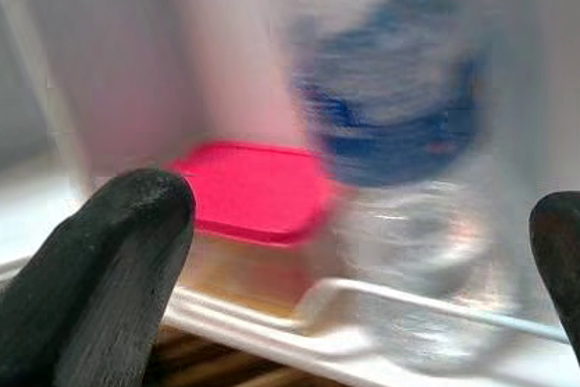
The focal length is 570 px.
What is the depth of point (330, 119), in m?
0.19
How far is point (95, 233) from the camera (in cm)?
7.1
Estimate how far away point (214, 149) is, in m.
0.31
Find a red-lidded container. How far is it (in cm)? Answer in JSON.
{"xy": [263, 245], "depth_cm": 25.2}
